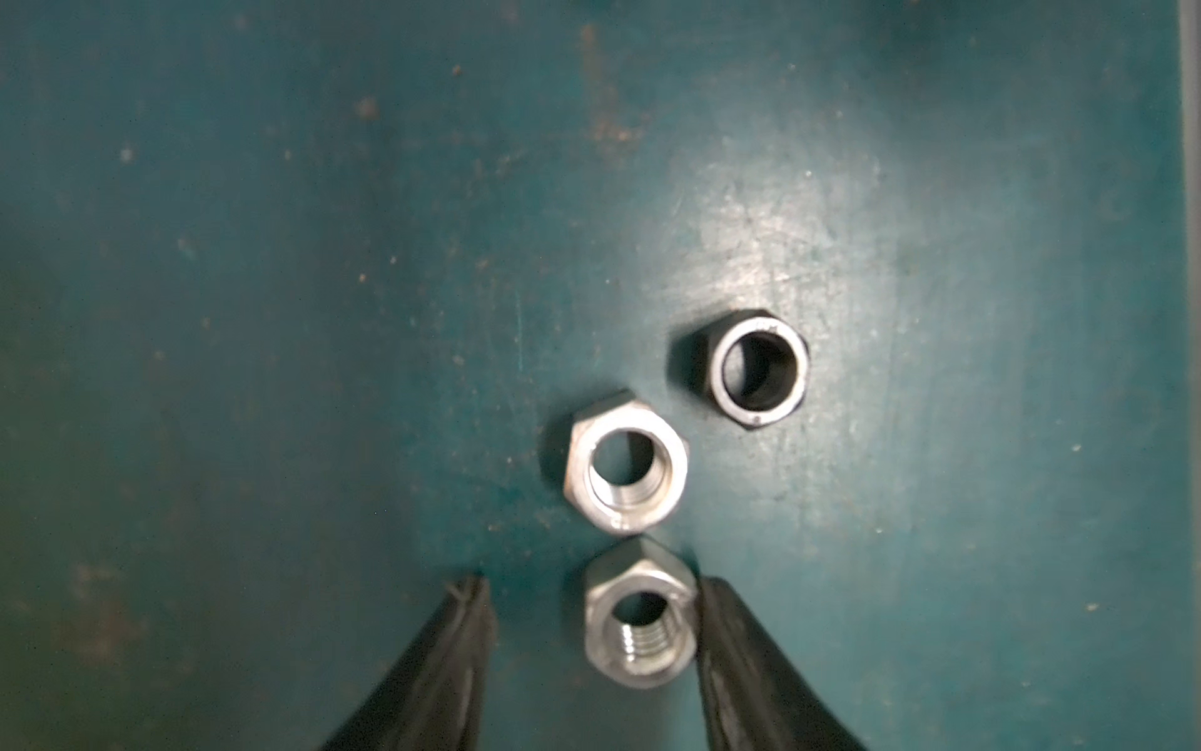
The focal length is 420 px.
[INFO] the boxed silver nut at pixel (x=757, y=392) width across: 2.0 cm.
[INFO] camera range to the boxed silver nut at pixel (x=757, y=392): 9.0 cm.
